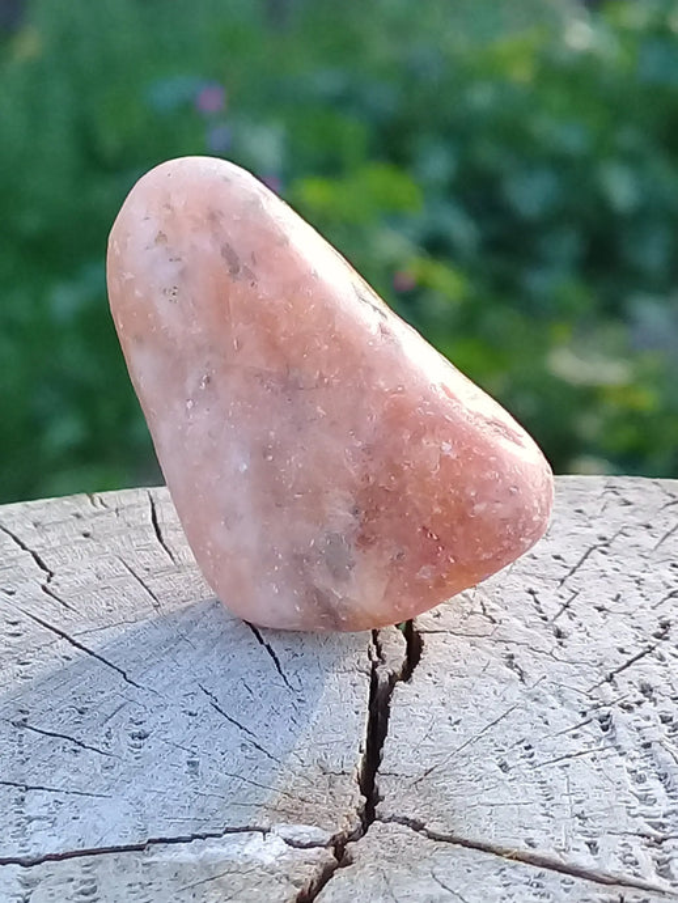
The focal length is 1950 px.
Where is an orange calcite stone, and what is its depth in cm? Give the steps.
Position in the image: (308, 416)
Edge pixels: (131, 193), (453, 593)
Size in pixels = √((453 - 131)² + (593 - 193)²) = 514 px
True size ≈ 3.3 cm
Depth = focal length × true size / size in pixels = 1950 × 3.3 / 514 = 12.5 cm
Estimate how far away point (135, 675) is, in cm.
12.4
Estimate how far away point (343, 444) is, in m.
0.125
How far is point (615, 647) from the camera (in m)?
0.126
